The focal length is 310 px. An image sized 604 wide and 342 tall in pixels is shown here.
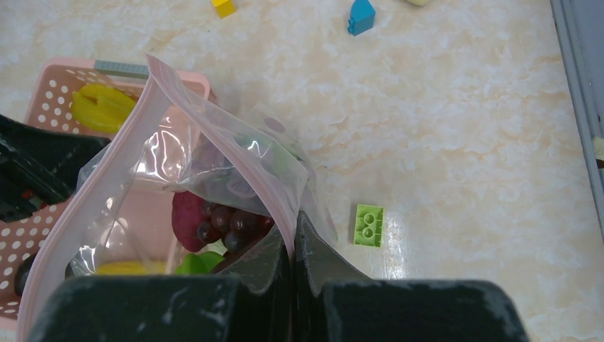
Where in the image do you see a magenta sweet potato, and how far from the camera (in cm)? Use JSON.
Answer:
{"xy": [186, 217], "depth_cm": 26.8}

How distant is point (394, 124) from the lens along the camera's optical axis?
0.396 metres

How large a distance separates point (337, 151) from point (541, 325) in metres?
0.304

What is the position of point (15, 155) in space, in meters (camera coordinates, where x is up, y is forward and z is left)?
(0.014, 0.240, 0.227)

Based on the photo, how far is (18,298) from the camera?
1.160 feet

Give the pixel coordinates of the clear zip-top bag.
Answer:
(214, 164)

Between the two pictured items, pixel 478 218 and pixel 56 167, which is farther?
pixel 478 218

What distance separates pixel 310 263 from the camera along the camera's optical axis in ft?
0.277

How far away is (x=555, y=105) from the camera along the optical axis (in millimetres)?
383

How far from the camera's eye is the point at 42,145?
0.264m

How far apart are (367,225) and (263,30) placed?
303 millimetres

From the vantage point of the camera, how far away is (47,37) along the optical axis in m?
0.462

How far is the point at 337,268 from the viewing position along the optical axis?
0.265ft

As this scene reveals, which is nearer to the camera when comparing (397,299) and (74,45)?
(397,299)

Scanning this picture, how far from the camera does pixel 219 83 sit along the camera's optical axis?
0.425m

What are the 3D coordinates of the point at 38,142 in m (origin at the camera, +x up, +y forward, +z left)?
(0.027, 0.262, 0.227)

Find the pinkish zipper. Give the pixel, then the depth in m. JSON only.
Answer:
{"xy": [92, 206], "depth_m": 0.128}

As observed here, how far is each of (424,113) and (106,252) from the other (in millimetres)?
445

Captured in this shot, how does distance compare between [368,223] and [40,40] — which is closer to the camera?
[368,223]

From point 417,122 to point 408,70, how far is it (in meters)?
0.074
